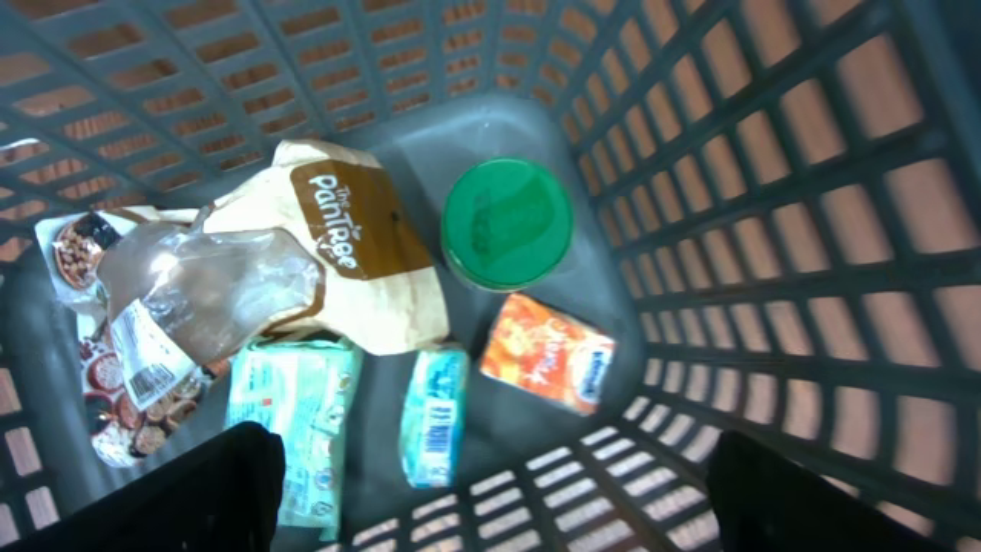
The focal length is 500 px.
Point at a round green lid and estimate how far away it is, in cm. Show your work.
Pixel: (509, 209)
Edge pixels: (507, 158), (507, 289)
Size in pixels = 289 − 158 = 131 px
Real size ≈ 6.5 cm
Distance from the camera = focal length × real size / size in pixels = 500 × 6.5 / 131 = 24.8 cm
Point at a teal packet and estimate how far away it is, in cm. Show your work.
Pixel: (434, 411)
Edge pixels: (423, 487), (443, 349)
Size in pixels = √((443 − 423)² + (487 − 349)²) = 139 px
Real size ≈ 7.4 cm
Distance from the camera = focal length × real size / size in pixels = 500 × 7.4 / 139 = 26.6 cm
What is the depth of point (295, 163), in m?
0.27
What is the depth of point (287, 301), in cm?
28.9
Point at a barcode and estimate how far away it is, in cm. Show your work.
Pixel: (150, 381)
Edge pixels: (133, 389), (171, 372)
Size in pixels = √((171 − 133)² + (389 − 372)²) = 42 px
Real size ≈ 2.1 cm
Distance from the camera = focal length × real size / size in pixels = 500 × 2.1 / 42 = 25.0 cm
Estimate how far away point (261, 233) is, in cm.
26.9
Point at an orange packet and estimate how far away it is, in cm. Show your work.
Pixel: (546, 354)
Edge pixels: (492, 330), (603, 375)
Size in pixels = √((603 − 492)² + (375 − 330)²) = 120 px
Real size ≈ 7.2 cm
Distance from the camera = focal length × real size / size in pixels = 500 × 7.2 / 120 = 30.0 cm
